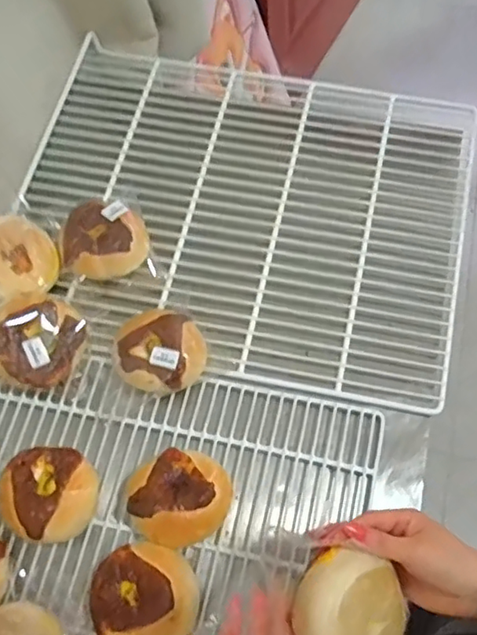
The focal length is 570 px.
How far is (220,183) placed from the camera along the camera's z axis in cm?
81.4

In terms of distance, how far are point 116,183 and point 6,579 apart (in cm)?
51.5

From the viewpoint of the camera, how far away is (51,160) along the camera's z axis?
84.4 cm

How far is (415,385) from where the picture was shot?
2.182ft

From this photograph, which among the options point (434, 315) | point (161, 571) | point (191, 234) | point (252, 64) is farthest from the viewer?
point (252, 64)

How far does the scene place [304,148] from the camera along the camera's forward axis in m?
0.825

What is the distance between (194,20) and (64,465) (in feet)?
2.270

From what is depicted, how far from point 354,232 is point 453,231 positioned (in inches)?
5.14

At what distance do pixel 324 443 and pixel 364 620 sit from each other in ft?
0.845

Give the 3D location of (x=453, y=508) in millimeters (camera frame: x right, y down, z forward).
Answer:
(498, 444, 1258)

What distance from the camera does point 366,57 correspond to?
6.040 feet

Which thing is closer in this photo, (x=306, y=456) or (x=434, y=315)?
(x=306, y=456)

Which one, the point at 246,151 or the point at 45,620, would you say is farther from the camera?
the point at 246,151

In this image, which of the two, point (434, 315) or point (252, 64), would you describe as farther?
point (252, 64)

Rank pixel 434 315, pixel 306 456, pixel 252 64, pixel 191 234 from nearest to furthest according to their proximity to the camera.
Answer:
pixel 306 456
pixel 434 315
pixel 191 234
pixel 252 64

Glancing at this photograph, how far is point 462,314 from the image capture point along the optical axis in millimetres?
1420

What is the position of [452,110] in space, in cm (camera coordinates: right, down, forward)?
(31.0, -29.5, 84.4)

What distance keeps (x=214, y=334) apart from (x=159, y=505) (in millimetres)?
225

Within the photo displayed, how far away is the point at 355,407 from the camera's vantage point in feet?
2.170

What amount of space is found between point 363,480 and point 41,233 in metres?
0.489

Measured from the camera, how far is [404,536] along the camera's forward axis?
0.419m

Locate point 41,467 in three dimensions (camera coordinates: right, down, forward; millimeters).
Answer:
(-206, 161, 611)

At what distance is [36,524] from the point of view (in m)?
0.577
